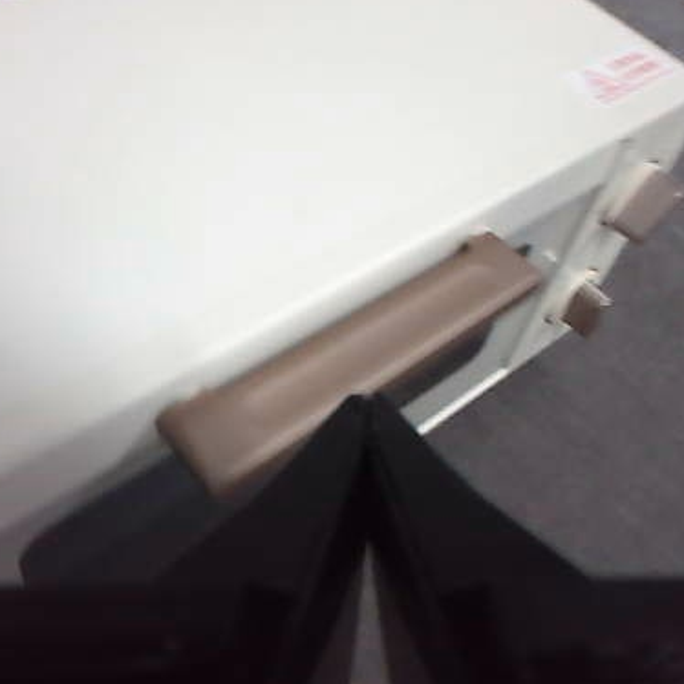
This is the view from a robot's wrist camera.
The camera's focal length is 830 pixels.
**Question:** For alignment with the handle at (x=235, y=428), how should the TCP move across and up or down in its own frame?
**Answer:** Left 36 millimeters; down 50 millimeters.

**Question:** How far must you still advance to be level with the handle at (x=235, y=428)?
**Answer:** 86 millimeters.

